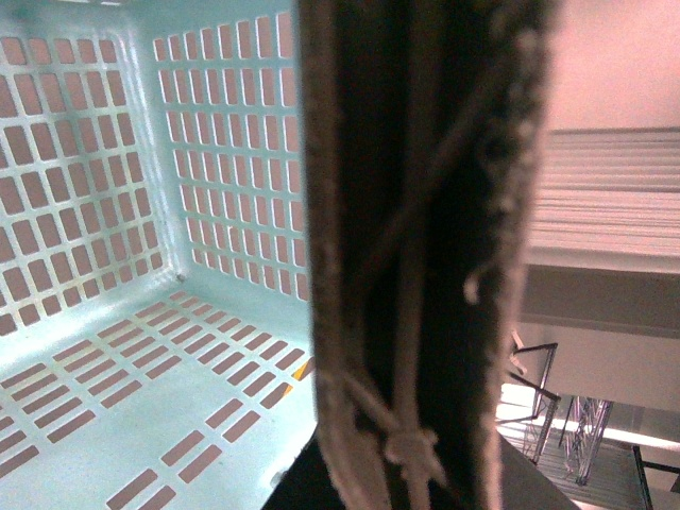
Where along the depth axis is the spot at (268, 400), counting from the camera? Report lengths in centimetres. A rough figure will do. 26 centimetres, roughly.
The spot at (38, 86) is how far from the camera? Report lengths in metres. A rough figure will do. Close to 0.25 metres.
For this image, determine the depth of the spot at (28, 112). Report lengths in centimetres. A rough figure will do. 25 centimetres from the camera.
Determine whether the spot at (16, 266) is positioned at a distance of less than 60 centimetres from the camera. yes
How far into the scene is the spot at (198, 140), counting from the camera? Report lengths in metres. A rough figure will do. That's 0.30 metres.
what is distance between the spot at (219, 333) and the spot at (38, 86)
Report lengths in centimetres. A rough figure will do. They're about 19 centimetres apart.
